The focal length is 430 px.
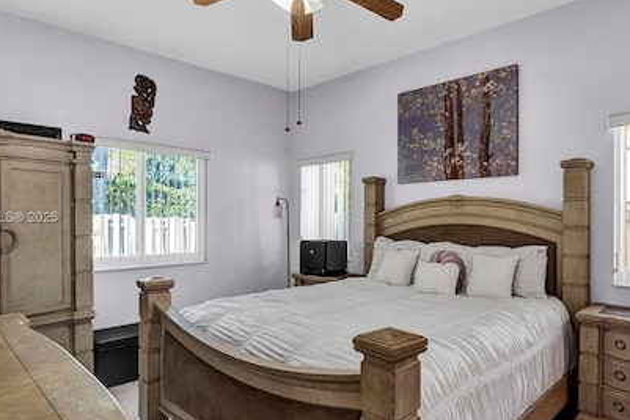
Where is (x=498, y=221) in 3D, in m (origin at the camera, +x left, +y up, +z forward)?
(-1.47, -0.09, 3.30)

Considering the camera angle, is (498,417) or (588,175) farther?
(588,175)

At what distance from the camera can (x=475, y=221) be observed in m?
3.44

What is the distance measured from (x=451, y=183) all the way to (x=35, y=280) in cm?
321

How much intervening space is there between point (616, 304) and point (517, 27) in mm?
2171

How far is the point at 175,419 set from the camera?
2.39 meters

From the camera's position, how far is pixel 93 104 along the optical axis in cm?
393

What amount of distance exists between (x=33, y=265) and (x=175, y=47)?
2170 millimetres

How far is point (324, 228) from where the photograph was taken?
494cm

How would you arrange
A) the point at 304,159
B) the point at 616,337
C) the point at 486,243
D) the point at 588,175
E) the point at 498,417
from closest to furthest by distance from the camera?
the point at 498,417, the point at 616,337, the point at 588,175, the point at 486,243, the point at 304,159

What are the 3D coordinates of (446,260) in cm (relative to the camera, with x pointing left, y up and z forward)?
(-103, -39, 324)

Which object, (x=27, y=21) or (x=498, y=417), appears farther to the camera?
(x=27, y=21)

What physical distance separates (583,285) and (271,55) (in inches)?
130

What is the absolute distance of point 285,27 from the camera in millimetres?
3592

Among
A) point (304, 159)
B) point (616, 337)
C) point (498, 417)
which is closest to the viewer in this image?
point (498, 417)

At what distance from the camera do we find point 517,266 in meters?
2.94

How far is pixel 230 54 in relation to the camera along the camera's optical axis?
4.19 meters

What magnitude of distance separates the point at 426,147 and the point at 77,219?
285 centimetres

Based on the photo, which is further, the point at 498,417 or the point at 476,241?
the point at 476,241

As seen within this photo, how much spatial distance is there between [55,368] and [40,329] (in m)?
2.39

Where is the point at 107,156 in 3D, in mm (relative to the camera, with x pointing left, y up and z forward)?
(1808, 470, 4067)

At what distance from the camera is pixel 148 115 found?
4.22 meters

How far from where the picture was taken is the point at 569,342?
262cm
